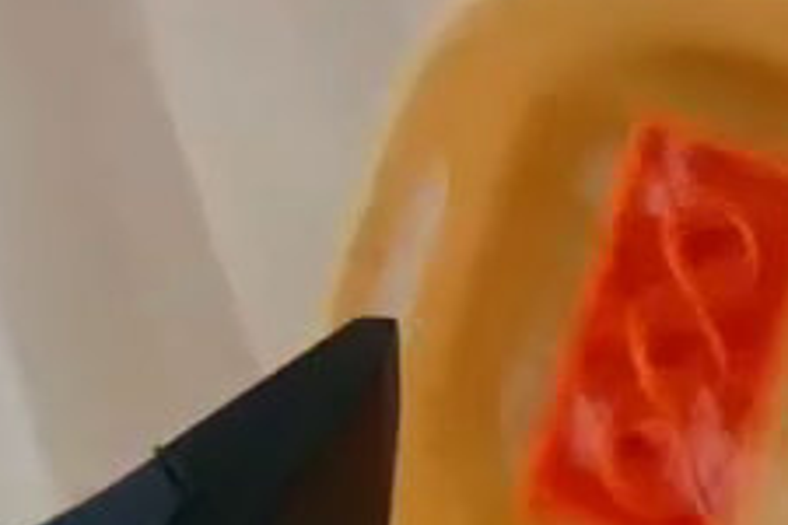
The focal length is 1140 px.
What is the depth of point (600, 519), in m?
0.195
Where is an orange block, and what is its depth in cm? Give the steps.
Position in the image: (646, 446)
Edge pixels: (578, 320), (771, 381)
Apparent size = √((771 − 578)² + (381 − 320)²) = 202 px
Real size ≈ 3.4 cm
Depth = focal length × real size ÷ apparent size = 1140 × 3.4 ÷ 202 = 19.2 cm
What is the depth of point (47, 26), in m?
0.258
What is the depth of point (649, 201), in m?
0.192
